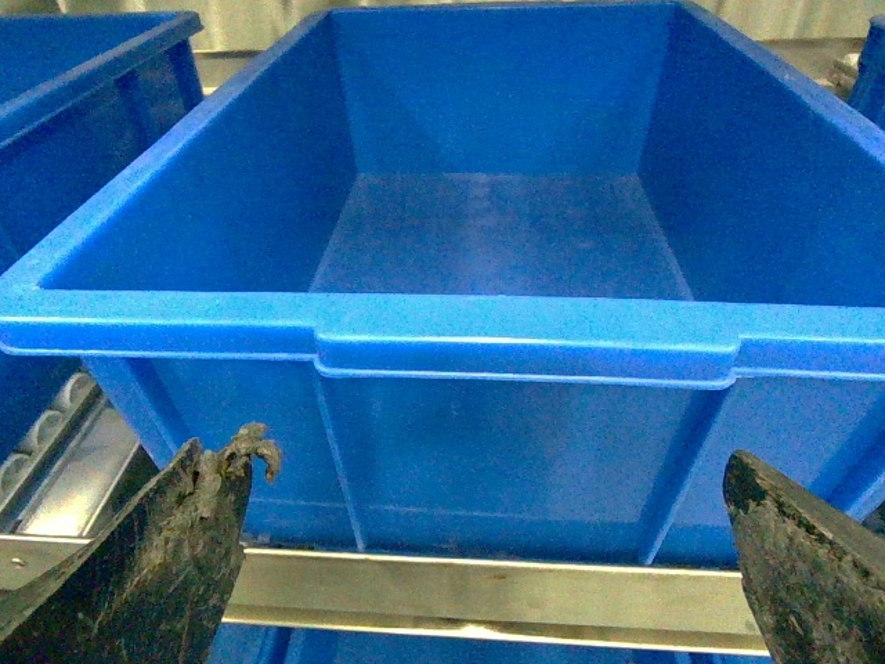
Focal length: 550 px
Measured from the fingertips, the empty blue box @ (x=526, y=346) is five centimetres away.
